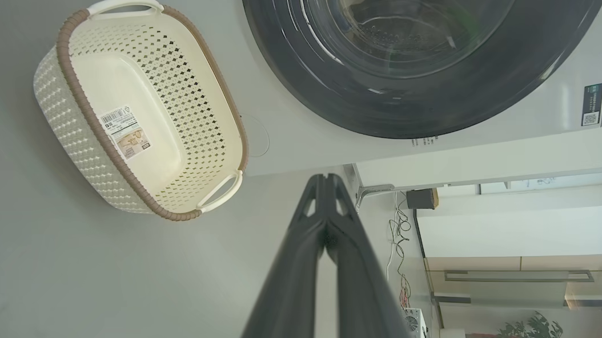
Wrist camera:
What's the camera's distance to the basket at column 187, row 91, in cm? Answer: 49.6
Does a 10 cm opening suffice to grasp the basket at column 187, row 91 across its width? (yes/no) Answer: no
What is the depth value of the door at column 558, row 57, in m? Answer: 0.353
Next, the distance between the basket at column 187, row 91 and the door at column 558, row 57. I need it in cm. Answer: 57.0
